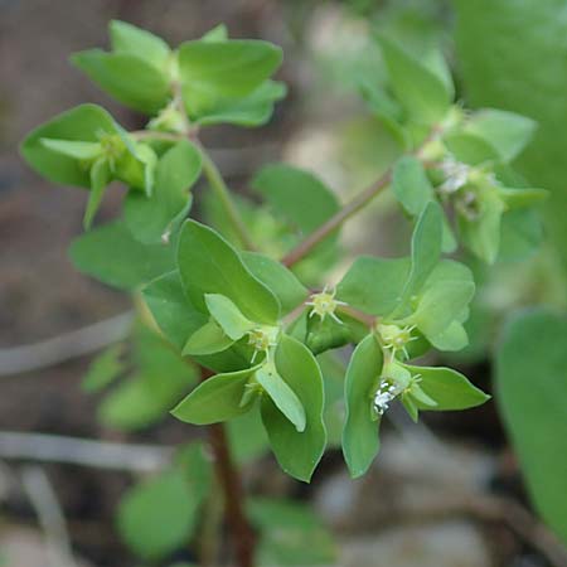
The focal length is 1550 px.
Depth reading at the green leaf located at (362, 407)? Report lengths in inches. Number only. 4.0
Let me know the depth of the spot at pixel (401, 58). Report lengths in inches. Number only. 4.8
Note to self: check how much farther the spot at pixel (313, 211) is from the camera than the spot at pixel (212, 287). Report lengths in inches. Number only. 1.0
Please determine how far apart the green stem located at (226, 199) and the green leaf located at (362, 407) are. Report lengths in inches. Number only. 0.9
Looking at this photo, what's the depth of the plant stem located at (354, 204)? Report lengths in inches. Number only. 4.6
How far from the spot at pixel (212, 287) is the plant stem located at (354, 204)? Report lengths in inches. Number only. 0.7
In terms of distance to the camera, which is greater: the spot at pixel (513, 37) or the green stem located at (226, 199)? spot at pixel (513, 37)
